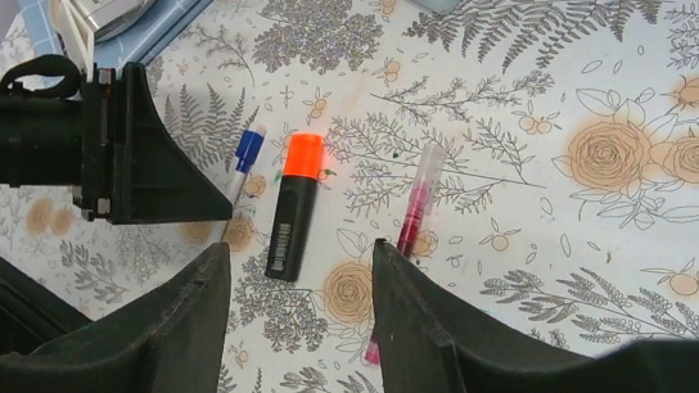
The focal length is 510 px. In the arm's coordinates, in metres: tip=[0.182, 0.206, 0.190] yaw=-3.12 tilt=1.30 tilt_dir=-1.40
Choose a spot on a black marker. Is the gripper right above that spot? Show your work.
Black marker: pixel (303, 162)
Spot straight below the gripper: (450, 324)
Error right in the picture ≈ -0.087 m
Error up in the picture ≈ 0.115 m
Picture right, in the arm's axes = (cos(yaw), sin(yaw)) = (cos(-3.12), sin(-3.12)) = (-1.000, -0.022)
Picture up, in the arm's axes = (-sin(yaw), cos(yaw)) = (0.022, -1.000)
Move = error right * picture right + error up * picture up = -0.087 * (-1.000, -0.022) + 0.115 * (0.022, -1.000) = (0.090, -0.113) m
New position = tip + move = (0.182, 0.206) + (0.090, -0.113) = (0.272, 0.093) m
Length of the move = sqrt(0.090^2 + (-0.113)^2) = 0.144 m
Lined up (within 0.02 m)? 0.144 >= 0.02, so no
